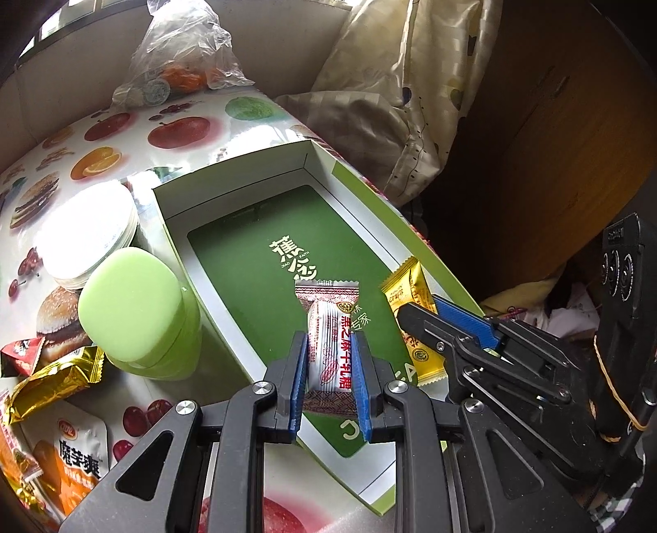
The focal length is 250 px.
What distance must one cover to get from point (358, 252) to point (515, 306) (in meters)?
0.77

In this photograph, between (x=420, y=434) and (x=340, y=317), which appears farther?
(x=340, y=317)

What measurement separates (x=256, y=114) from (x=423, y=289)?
1.000ft

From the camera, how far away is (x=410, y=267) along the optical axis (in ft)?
0.52

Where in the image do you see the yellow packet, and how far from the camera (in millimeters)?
(405, 287), 160 millimeters

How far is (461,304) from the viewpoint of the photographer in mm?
170

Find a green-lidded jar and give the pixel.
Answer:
(136, 312)

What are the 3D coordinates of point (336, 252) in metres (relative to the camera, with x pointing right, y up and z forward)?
(0.007, 0.017, 0.194)

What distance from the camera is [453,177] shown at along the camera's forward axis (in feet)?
2.35

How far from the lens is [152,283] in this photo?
86 mm

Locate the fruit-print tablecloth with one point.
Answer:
[123,135]

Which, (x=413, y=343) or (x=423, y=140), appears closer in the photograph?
(x=413, y=343)

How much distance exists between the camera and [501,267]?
0.74 meters

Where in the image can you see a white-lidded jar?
[90,238]

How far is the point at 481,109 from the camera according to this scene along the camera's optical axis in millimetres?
518

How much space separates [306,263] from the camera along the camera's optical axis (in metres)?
0.18

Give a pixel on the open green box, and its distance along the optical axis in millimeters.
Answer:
[255, 222], 188 millimeters

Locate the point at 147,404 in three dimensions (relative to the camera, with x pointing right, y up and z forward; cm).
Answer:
(-10.6, -7.6, 10.7)

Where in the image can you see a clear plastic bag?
[185, 58]

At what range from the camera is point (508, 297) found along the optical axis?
693 mm

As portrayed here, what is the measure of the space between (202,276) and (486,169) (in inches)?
32.96
